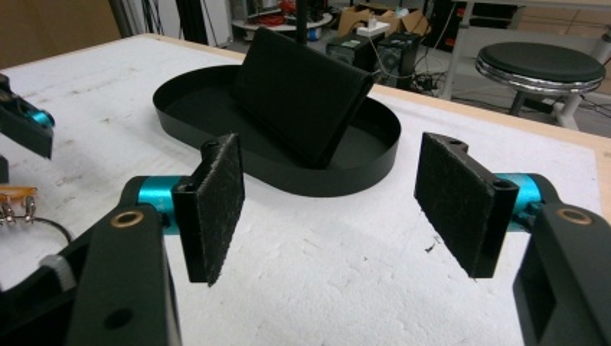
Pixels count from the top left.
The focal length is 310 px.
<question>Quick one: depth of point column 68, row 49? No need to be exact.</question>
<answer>67 inches</answer>
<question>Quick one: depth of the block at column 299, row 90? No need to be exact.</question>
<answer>12 inches</answer>
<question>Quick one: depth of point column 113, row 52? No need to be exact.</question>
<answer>23 inches</answer>
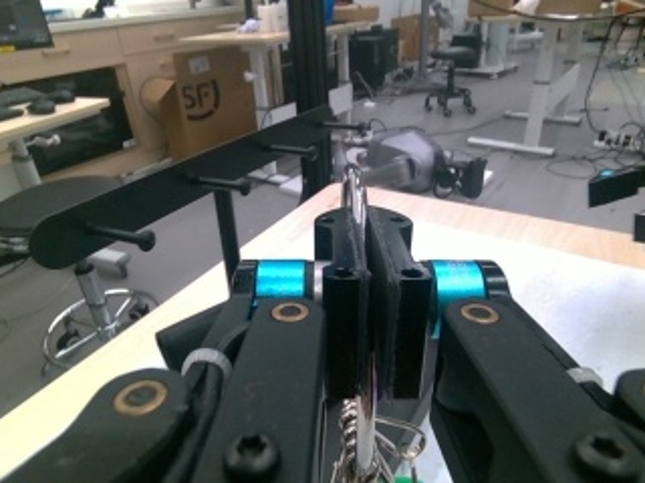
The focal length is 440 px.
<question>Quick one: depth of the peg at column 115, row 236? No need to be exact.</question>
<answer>7 inches</answer>
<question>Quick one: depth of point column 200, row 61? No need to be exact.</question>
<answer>91 inches</answer>
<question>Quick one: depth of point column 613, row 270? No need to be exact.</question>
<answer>18 inches</answer>
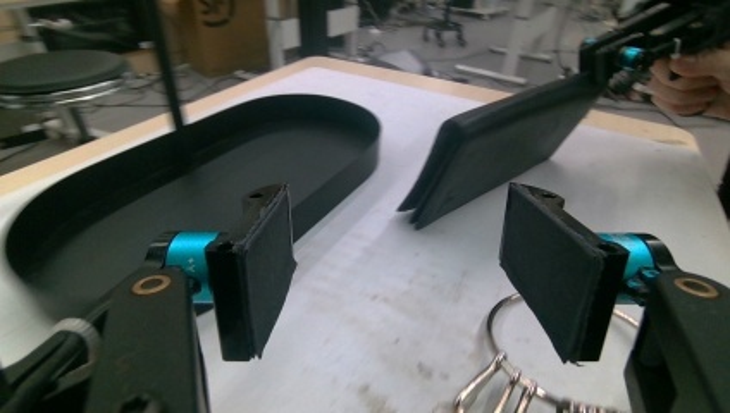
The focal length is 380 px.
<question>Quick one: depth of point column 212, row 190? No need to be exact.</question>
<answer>12 inches</answer>
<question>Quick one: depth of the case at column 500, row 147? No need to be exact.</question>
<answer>10 inches</answer>
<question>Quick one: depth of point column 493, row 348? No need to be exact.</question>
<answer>8 inches</answer>
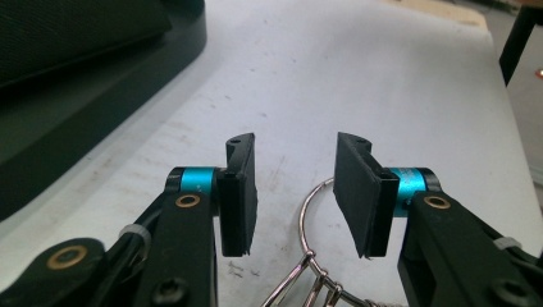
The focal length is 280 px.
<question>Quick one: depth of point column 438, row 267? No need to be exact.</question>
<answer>2 inches</answer>
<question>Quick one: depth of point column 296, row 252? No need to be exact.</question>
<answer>6 inches</answer>
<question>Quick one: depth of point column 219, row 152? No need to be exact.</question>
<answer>7 inches</answer>
